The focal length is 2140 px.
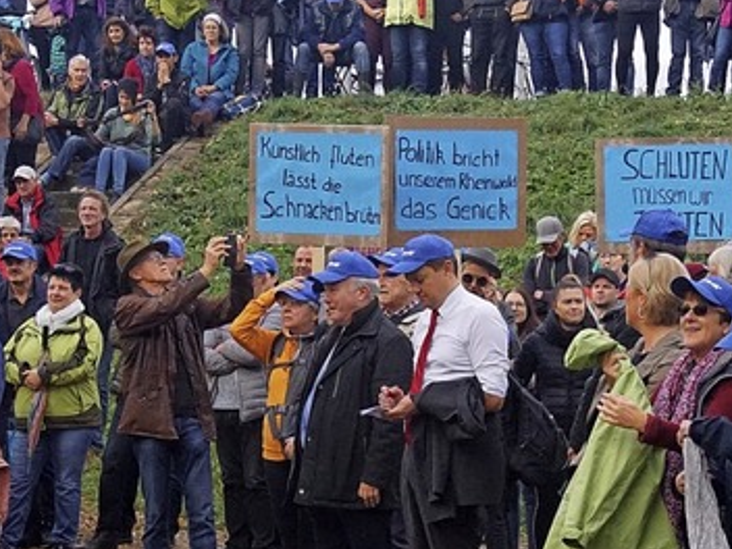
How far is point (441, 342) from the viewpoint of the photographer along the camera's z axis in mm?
9443

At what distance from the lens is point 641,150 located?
1550 centimetres

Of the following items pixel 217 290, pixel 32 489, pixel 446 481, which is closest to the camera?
pixel 446 481

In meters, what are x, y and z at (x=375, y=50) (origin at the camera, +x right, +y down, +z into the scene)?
(0.12, -2.72, 26.16)

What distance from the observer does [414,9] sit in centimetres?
2521

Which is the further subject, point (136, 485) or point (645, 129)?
point (645, 129)

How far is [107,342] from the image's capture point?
1686cm

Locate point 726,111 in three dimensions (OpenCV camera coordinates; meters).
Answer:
(4.02, -1.82, 23.79)

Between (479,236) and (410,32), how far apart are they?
449 inches

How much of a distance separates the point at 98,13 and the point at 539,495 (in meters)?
15.4

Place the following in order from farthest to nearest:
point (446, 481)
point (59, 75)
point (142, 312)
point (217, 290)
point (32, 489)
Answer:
point (59, 75) > point (217, 290) > point (32, 489) > point (142, 312) > point (446, 481)

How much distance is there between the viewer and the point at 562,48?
2501 centimetres

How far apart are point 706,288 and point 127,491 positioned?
742 cm

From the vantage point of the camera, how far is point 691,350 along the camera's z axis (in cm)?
767

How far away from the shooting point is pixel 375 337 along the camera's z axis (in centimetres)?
994

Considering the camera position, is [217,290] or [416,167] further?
[217,290]

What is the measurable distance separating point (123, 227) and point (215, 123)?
3.28 metres

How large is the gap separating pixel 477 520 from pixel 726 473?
89.4 inches

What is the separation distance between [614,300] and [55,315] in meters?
3.60

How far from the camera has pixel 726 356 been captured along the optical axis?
752cm

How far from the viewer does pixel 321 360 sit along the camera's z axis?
33.1 feet

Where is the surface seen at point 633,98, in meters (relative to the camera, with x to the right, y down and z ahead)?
(3.08, -2.02, 24.65)

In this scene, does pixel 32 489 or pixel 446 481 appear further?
pixel 32 489
